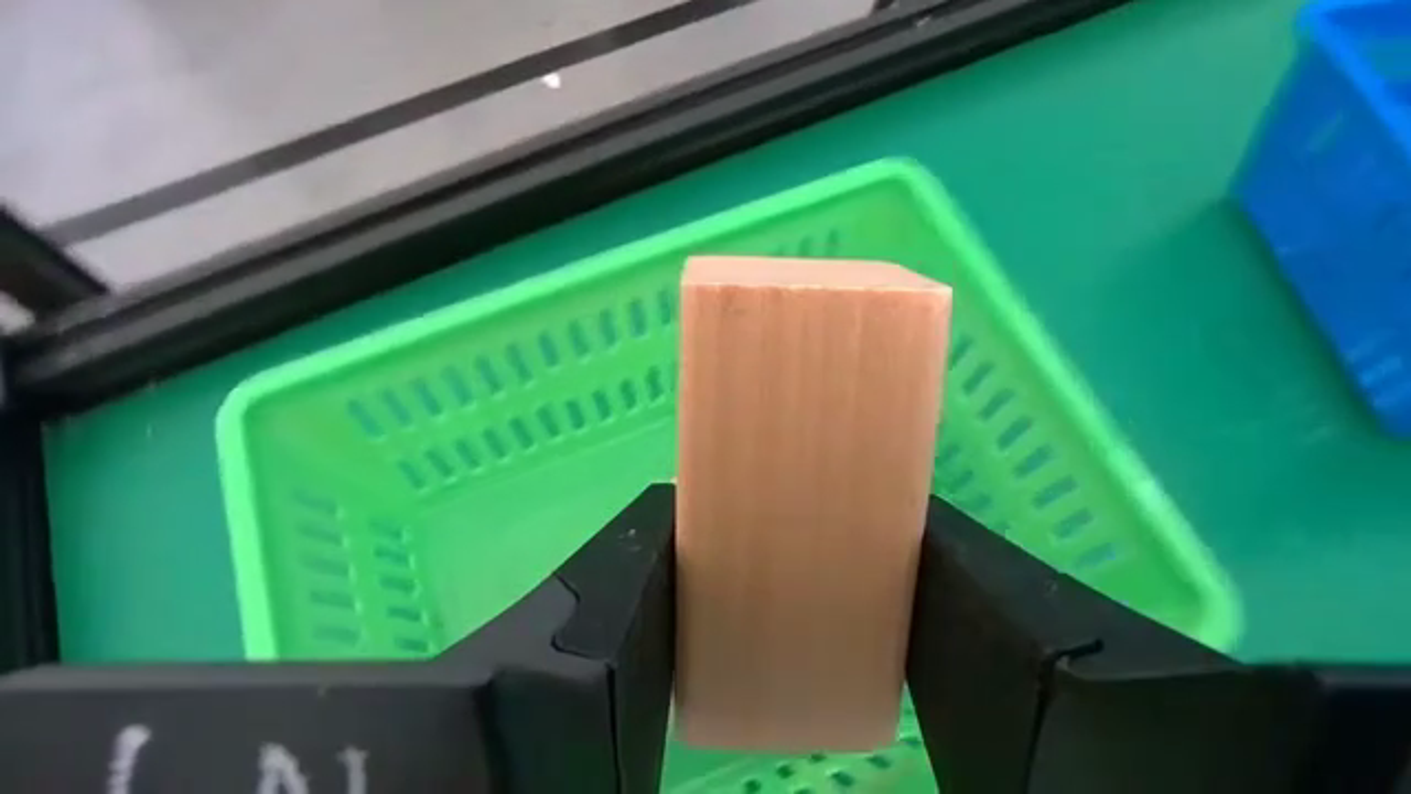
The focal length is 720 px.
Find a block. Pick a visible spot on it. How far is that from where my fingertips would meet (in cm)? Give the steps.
Where the fingertips would meet: pixel (777, 529), depth ~ 11.0 cm
Block: pixel (816, 334), depth ~ 7.8 cm
Forward = object depth - fingertip depth = 7.8 - 11.0 = -3.2 cm
Right of the fingertips ~ 0.1 cm
Down from the fingertips ~ -2.7 cm
Total distance = sqrt(forward**2 + right**2 + down**2) = sqrt((-3.2)**2 + 0.1**2 + (-2.7)**2) = 4.2 cm
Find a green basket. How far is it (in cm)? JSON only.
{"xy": [448, 444], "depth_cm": 16.6}
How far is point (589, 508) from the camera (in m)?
0.183
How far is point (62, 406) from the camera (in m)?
0.195
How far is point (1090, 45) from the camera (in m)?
0.256
